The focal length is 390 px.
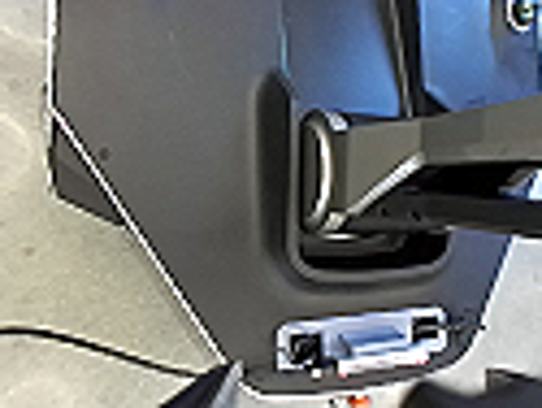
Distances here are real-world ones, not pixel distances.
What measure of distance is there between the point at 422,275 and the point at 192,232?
0.925 ft

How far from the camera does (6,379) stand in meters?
0.662

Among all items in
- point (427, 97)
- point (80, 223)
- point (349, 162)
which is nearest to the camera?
point (349, 162)

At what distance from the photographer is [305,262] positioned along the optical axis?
428 millimetres

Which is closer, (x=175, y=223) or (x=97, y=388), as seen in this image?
(x=175, y=223)

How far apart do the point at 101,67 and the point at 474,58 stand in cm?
47.1

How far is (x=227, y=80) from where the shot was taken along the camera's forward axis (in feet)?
1.357

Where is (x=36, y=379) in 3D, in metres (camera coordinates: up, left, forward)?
(-0.292, 0.387, 0.676)

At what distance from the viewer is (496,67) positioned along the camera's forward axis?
54.0 centimetres

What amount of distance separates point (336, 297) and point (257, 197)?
142mm

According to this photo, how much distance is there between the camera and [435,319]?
47.5 cm

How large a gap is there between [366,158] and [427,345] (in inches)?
10.85

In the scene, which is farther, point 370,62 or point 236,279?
point 370,62

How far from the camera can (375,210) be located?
1.148 feet

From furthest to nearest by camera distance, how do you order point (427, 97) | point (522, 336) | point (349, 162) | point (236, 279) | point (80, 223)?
point (522, 336) > point (80, 223) > point (427, 97) > point (236, 279) > point (349, 162)

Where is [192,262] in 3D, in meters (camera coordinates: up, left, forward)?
(-0.057, 0.076, 0.391)

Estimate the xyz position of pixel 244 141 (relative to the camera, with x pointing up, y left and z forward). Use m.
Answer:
(0.065, 0.027, 0.411)

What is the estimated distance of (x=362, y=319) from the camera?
44.3cm

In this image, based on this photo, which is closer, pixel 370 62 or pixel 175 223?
pixel 175 223

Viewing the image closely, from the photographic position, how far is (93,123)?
376 mm

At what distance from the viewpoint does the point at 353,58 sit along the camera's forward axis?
0.504m

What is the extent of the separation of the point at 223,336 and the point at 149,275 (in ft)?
1.088

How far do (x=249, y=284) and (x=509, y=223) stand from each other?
10.06 inches
